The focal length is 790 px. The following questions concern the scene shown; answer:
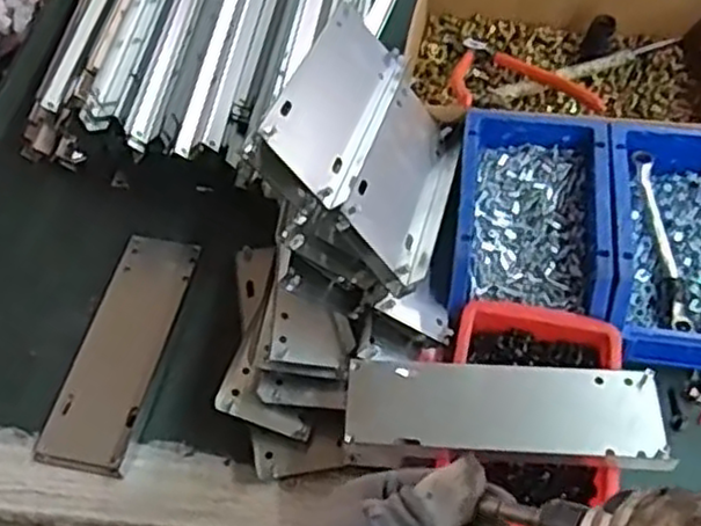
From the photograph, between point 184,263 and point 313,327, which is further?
point 184,263

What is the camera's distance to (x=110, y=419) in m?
0.513

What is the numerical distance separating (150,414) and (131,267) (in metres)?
0.124

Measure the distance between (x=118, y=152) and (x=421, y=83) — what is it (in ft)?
0.858

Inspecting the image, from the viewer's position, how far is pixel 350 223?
0.449m

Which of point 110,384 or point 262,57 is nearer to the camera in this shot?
point 110,384

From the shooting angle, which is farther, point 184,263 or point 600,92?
point 600,92

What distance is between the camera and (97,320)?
0.563 m

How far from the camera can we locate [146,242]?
607 millimetres

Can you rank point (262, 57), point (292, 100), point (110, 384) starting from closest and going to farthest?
point (292, 100) < point (110, 384) < point (262, 57)

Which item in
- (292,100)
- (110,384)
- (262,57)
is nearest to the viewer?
(292,100)

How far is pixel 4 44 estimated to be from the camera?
0.814 metres

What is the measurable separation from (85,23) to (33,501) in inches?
15.20

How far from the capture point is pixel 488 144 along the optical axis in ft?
1.947

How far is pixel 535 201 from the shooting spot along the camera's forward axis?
1.882 ft

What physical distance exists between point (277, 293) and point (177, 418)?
110 mm

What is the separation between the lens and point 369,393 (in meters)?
0.473

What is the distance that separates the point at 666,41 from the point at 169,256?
462mm

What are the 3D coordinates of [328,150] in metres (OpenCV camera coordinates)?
(-0.013, -0.068, 0.476)

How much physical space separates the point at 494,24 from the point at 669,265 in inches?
11.46

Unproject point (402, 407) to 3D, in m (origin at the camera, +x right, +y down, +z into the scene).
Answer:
(0.031, 0.086, 0.469)

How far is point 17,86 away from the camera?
692 millimetres

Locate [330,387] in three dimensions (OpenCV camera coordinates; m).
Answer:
(-0.013, 0.081, 0.511)
